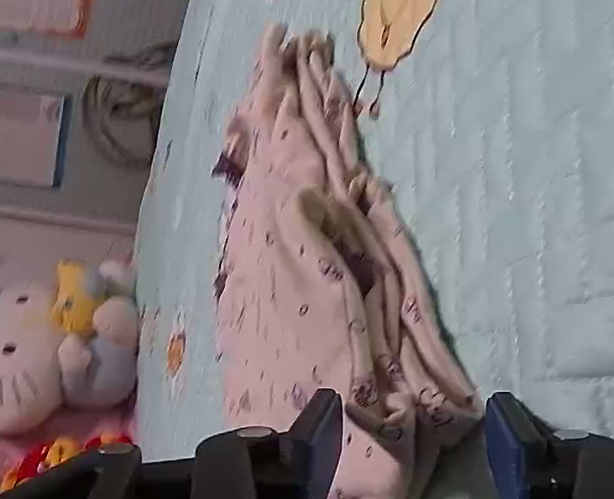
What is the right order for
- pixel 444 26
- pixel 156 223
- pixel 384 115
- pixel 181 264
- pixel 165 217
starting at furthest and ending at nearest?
1. pixel 156 223
2. pixel 165 217
3. pixel 181 264
4. pixel 384 115
5. pixel 444 26

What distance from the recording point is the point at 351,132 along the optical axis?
25.5 centimetres

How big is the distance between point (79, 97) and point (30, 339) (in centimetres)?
133.7

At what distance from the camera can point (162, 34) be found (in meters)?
2.434

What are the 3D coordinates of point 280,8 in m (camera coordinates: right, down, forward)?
(-0.023, -0.173, 0.440)

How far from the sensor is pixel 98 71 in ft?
8.032

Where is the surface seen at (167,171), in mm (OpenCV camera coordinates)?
(-272, -149, 1213)

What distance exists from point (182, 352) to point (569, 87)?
0.613 metres

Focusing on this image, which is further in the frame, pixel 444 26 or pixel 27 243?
pixel 27 243

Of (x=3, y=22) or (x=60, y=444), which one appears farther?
(x=3, y=22)

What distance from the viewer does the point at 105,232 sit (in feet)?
9.293

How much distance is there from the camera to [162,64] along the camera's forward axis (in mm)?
2501

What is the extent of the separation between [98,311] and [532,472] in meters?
1.519

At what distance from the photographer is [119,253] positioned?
8.922ft

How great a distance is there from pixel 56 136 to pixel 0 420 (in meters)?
1.485

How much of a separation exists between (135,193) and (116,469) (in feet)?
9.140

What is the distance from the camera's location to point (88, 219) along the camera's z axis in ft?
9.112

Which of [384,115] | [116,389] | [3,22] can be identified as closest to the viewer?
[384,115]

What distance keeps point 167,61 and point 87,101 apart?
14.68 inches

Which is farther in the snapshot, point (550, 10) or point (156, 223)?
point (156, 223)

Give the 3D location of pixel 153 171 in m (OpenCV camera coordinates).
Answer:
(-0.417, -0.207, 1.685)

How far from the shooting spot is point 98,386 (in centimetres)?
152.3

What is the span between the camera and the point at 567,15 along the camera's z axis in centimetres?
13.0
